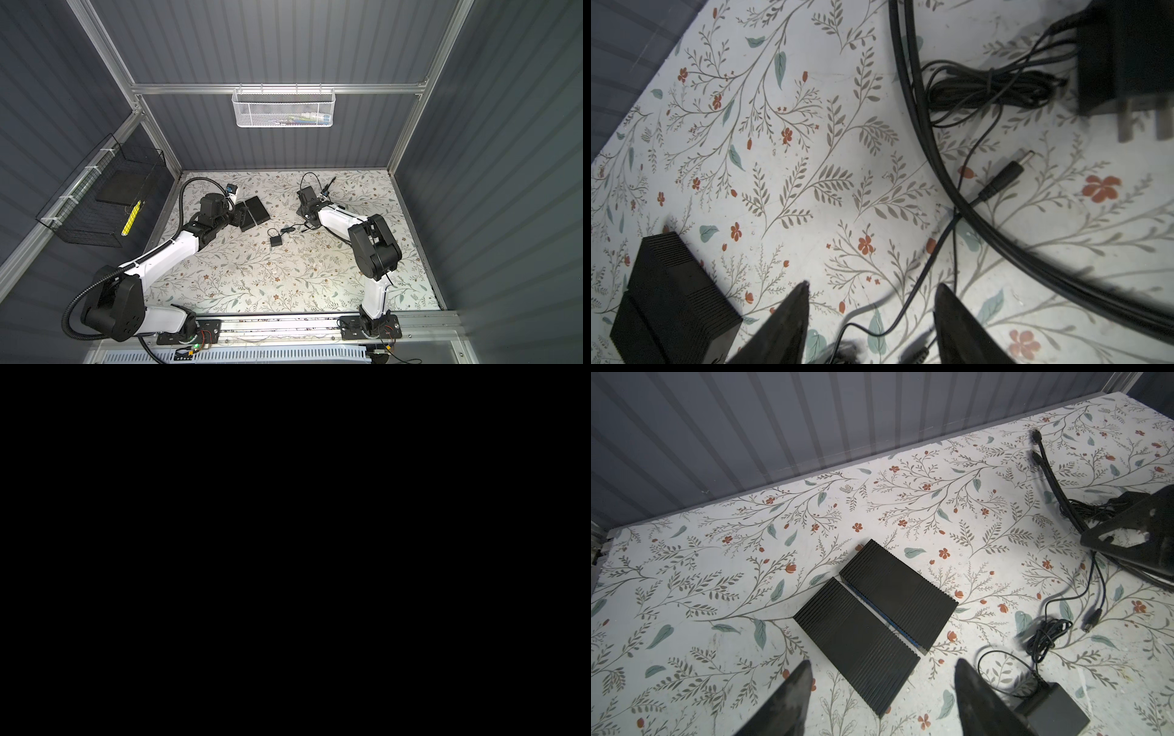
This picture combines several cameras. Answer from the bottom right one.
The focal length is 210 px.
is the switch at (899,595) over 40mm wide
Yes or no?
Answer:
Yes.
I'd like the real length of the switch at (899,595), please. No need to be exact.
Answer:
137mm.
